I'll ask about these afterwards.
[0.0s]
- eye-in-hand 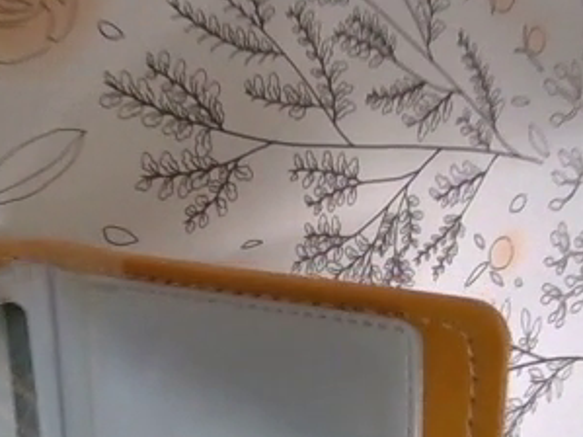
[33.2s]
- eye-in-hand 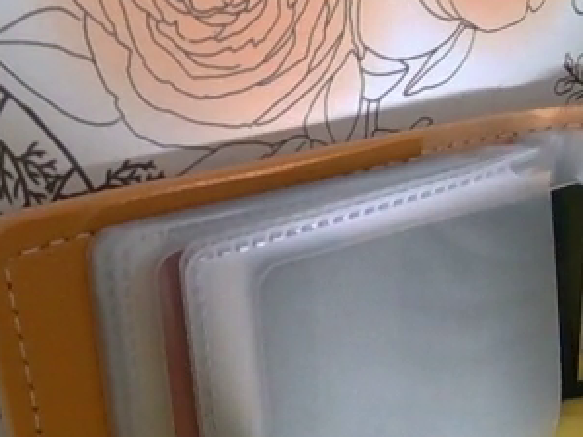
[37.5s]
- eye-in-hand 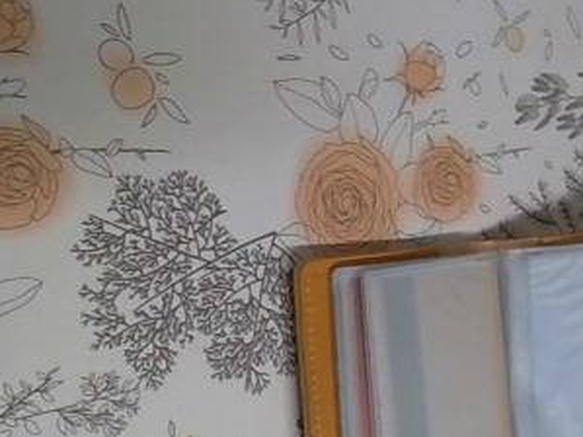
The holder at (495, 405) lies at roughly 0.259 m from the camera.
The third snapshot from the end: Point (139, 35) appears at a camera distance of 0.137 m.
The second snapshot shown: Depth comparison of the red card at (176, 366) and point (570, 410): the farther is point (570, 410).
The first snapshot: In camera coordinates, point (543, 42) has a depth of 0.201 m.
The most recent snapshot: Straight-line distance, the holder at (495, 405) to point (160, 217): 0.132 m.
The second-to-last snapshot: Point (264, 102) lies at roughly 0.092 m from the camera.
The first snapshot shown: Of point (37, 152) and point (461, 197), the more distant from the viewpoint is point (461, 197).
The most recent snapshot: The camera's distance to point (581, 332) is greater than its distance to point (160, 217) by 0.059 m.
